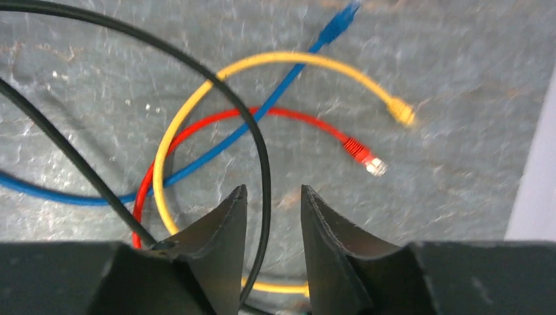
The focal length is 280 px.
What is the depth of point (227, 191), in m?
0.230
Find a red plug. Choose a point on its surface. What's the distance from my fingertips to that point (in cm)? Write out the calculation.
Where the fingertips would meet: pixel (274, 191), depth ≈ 14.9 cm
Red plug: pixel (360, 152), depth ≈ 24.4 cm
Ahead = object depth - fingertip depth = 24.4 - 14.9 = 9.5 cm
Right of the fingertips ≈ 7.3 cm
Down from the fingertips ≈ -2.2 cm
Total distance = sqrt(ahead^2 + right^2 + down^2) = sqrt(9.5^2 + 7.3^2 + (-2.2)^2) = 12.2 cm
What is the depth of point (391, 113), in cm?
26.6
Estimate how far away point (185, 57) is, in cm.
21.0
